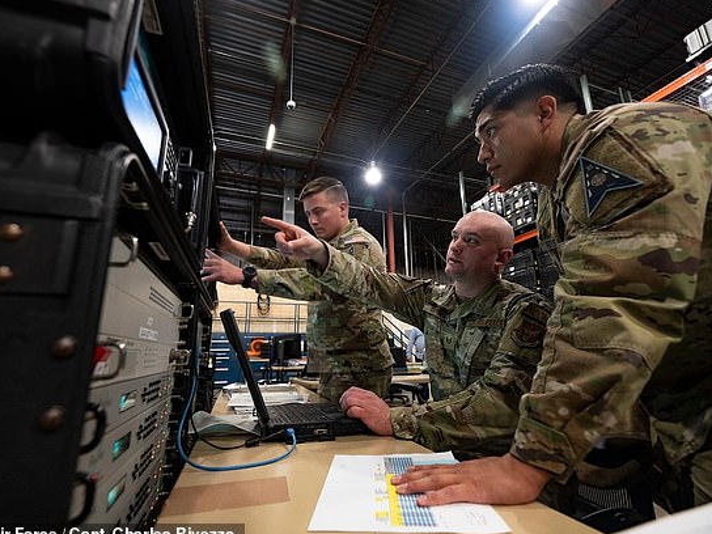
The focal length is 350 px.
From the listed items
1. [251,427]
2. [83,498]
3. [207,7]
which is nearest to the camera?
[83,498]

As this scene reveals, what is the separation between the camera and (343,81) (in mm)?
4770

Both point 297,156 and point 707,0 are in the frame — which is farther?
point 297,156

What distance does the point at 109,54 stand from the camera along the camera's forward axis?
0.26 meters

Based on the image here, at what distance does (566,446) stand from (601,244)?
0.99ft

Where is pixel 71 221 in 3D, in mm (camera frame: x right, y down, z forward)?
(-212, -34, 262)

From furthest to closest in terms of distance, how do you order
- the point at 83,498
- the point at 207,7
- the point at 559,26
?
the point at 207,7
the point at 559,26
the point at 83,498

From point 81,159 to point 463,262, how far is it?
124 centimetres

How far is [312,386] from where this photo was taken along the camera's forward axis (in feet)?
7.48

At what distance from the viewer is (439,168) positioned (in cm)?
706

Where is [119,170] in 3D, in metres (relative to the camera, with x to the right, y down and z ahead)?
(-0.18, -0.08, 0.28)

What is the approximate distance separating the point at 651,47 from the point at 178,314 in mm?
6033

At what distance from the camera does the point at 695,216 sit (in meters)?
0.51

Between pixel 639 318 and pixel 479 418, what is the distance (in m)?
0.54

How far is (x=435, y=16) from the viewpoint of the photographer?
152 inches

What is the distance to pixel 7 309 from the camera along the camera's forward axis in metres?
0.25

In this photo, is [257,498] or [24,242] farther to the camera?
[257,498]

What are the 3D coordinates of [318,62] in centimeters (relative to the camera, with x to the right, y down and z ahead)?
(-47, -259, 446)

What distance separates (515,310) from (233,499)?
906 millimetres

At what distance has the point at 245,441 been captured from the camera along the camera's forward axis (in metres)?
0.88

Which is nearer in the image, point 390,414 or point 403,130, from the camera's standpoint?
point 390,414

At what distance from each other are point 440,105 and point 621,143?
204 inches

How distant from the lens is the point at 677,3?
382 cm
